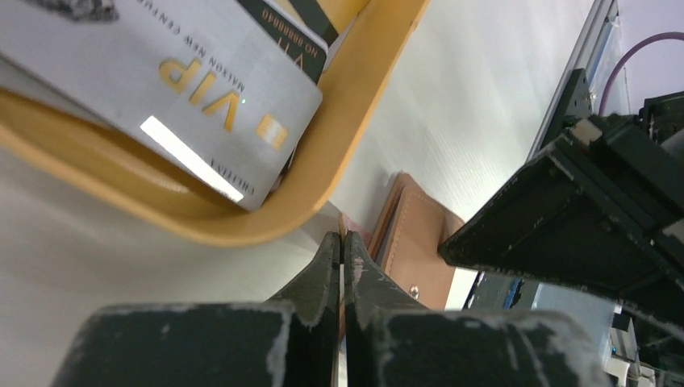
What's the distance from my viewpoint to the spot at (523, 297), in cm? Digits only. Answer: 33.4
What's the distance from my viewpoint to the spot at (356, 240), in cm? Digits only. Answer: 12.8
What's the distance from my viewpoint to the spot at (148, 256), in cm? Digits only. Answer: 11.8
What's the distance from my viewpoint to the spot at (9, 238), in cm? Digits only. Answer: 9.4
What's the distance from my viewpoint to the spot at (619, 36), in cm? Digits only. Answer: 51.4
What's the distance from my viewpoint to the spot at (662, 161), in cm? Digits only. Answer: 11.8
